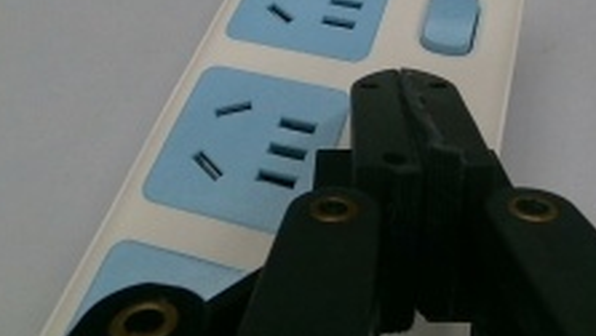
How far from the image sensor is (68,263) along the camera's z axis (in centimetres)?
14.4

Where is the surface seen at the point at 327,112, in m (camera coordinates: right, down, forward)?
(0.006, -0.011, 0.119)

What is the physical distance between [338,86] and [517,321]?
69mm

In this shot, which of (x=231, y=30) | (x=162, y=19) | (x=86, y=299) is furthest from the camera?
(x=162, y=19)

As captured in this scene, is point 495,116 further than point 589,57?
No

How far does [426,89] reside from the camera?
0.315ft

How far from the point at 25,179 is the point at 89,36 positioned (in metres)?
0.049

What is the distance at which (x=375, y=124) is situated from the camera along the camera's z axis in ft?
0.290

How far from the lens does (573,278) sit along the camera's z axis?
0.196ft

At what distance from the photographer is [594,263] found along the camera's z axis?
0.203 feet

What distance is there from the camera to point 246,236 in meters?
0.109

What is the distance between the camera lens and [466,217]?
0.079 metres

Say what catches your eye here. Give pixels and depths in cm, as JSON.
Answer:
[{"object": "strip", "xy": [300, 78], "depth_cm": 12.5}, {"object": "blue switch", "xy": [450, 22], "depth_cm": 12.5}]

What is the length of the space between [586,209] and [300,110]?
72 millimetres

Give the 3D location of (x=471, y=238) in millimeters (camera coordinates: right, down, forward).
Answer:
(24, 10, 78)

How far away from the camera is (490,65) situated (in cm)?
12.1

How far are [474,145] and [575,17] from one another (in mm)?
106

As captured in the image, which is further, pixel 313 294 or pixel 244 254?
pixel 244 254
